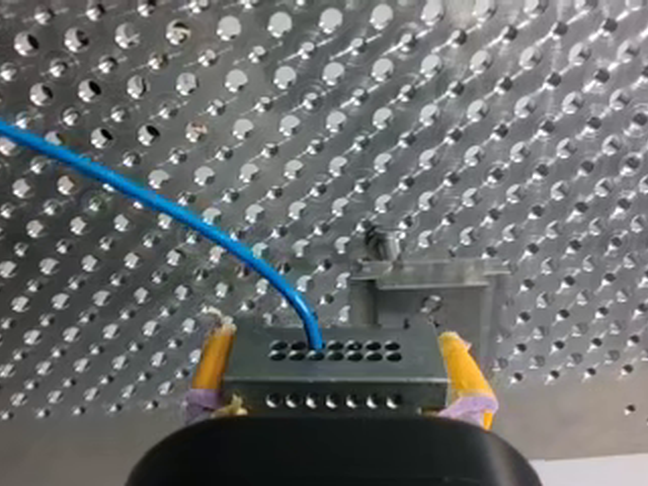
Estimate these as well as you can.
The connector located at (333, 377) and the surface at (235, 35) are 0.171 m apart.
The connector located at (333, 377) sits 0.120 m from the camera.
The range from the camera to the surface at (235, 35) is 0.246 m.
Comparing the surface at (73, 51) and the surface at (55, 391), the smaller distance from the camera belongs to the surface at (73, 51).
Along the camera's viewing axis, the surface at (308, 406) is 0.122 m out.
The distance separating the surface at (55, 391) and the surface at (79, 325) is roughly 0.052 m.
From where the picture was taken, the surface at (79, 325) is about 0.310 m away.
